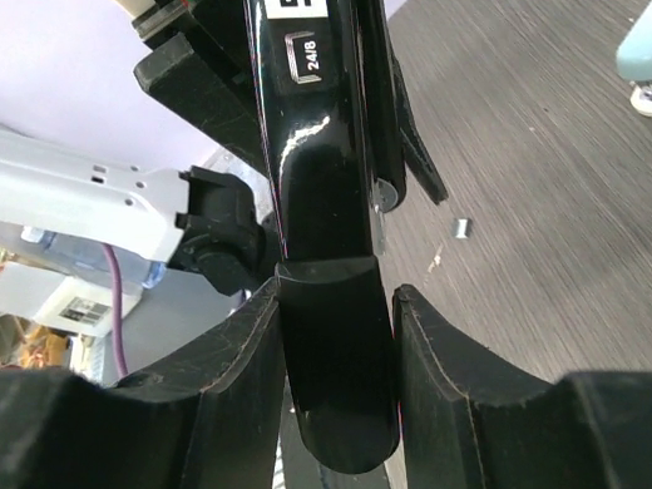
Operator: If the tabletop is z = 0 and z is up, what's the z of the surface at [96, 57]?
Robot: Relative to the tabletop, the height of the surface at [96, 57] is 8.1 inches.
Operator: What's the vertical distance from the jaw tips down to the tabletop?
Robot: To bring its tips level with the tabletop, the hand must descend 8.2 inches.
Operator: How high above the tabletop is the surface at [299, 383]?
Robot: The surface at [299, 383] is 8.9 inches above the tabletop.
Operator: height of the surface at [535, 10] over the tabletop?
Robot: Relative to the tabletop, the height of the surface at [535, 10] is 0.0 inches.
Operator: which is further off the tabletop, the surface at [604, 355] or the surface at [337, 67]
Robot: The one that's higher is the surface at [337, 67].
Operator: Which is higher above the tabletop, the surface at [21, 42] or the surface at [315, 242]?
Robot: The one that's higher is the surface at [21, 42].
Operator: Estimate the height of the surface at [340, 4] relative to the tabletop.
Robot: Measured up from the tabletop, the surface at [340, 4] is at 10.3 inches.
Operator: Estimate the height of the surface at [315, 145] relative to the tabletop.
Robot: Relative to the tabletop, the height of the surface at [315, 145] is 9.9 inches.
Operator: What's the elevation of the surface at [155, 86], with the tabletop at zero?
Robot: Measured up from the tabletop, the surface at [155, 86] is at 10.5 inches.
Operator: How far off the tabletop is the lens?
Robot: The camera is 12.3 inches above the tabletop.
